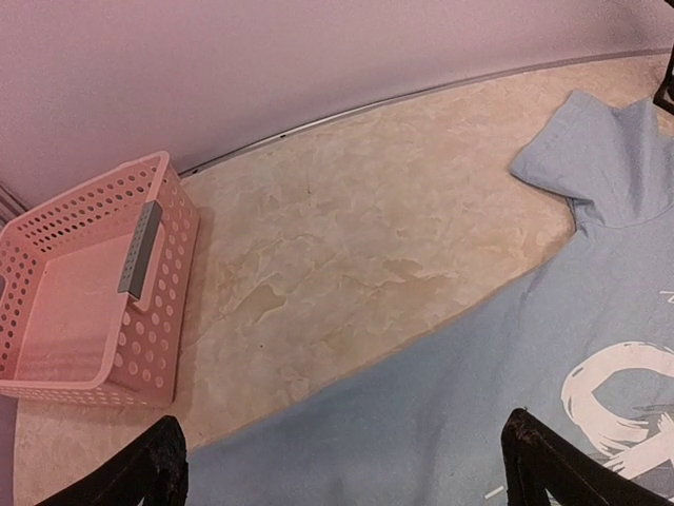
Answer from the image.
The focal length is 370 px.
Operator: Need the closer of point (621, 160) and point (270, 21) to the camera. Answer in a sentence.
Robot: For point (621, 160) versus point (270, 21), closer to the camera is point (621, 160).
Operator: What's the distance from my viewpoint to point (266, 241)? (Unit: inches) Answer in a sentence.
Robot: From the lens, point (266, 241) is about 12.5 inches away.
Operator: Point (475, 385) closer than 20 inches to the lens? Answer yes or no.
Robot: yes
Operator: Depth estimate for point (146, 318), please. (Unit: inches) Answer in a sentence.
Robot: Along the camera's viewing axis, point (146, 318) is 9.5 inches out.
